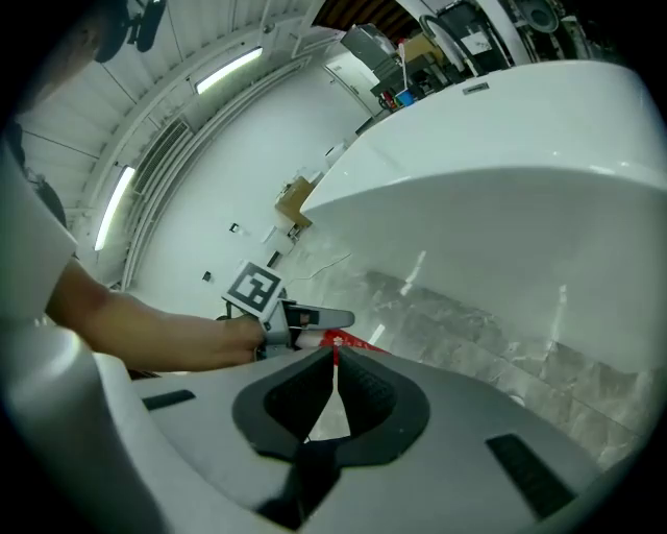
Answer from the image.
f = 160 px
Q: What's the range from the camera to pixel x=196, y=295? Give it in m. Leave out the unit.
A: 2.61
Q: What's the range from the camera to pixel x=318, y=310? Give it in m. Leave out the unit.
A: 0.22
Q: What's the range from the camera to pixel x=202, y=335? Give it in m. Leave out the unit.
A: 0.16
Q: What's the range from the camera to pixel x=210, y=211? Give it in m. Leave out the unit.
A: 2.40
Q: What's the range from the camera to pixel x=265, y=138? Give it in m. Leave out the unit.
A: 2.45
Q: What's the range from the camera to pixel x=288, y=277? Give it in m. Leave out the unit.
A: 2.07
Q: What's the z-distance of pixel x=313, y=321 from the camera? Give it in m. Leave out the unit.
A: 0.21
